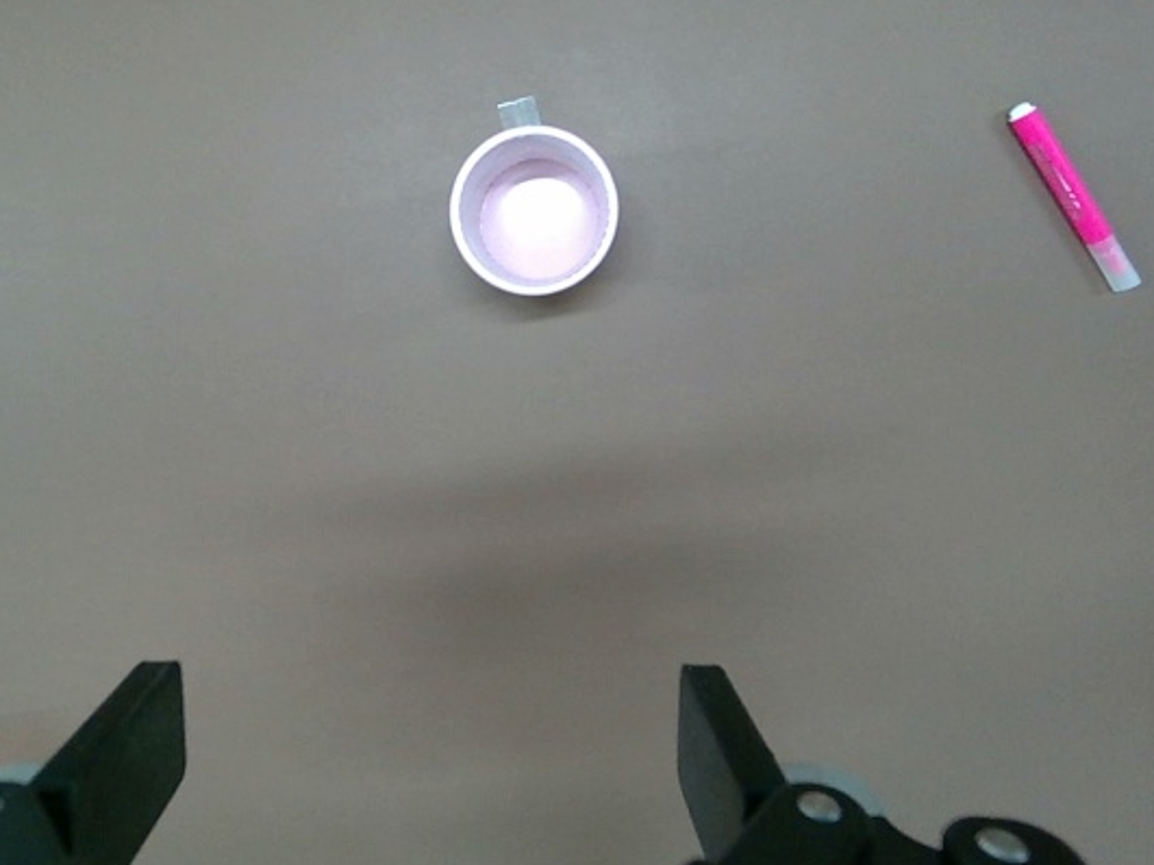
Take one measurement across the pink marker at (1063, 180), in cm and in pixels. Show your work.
Real span ≈ 13.4 cm
Edges: (1017, 105), (1129, 288)
Span in the image = √((1129 − 1017)² + (288 − 105)²) = 215 px
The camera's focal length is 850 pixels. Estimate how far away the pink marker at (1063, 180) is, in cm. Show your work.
Distance = focal length × real span ÷ span in the image = 850 × 13.4 ÷ 215 = 53.0 cm
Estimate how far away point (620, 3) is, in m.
0.519
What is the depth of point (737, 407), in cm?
54.5
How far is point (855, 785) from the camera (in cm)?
56.5
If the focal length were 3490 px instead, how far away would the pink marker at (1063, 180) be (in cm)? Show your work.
Distance = focal length × real span ÷ span in the image = 3490 × 13.4 ÷ 215 = 217.5 cm
